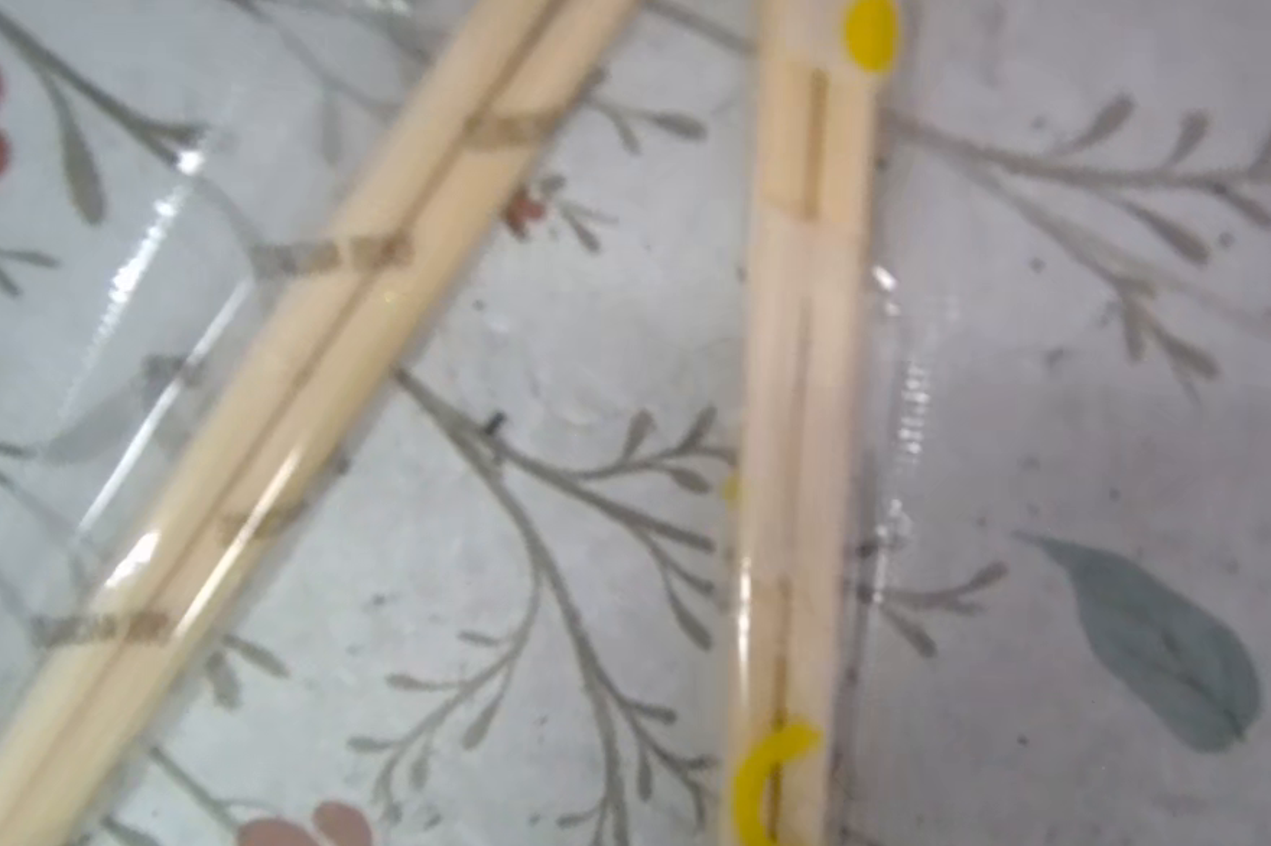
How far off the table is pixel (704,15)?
Around 0mm
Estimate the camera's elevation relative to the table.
Around 85mm
